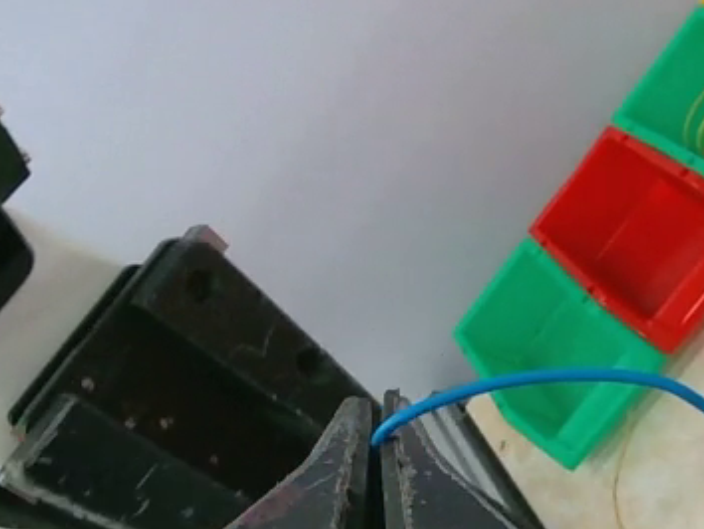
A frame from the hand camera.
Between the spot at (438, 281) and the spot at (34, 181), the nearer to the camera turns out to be the spot at (34, 181).
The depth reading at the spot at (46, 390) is 17.3 cm.
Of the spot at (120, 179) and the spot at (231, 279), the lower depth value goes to the spot at (231, 279).
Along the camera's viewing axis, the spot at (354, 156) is 74.2 cm out.
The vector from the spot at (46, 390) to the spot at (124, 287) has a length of 2.9 cm.
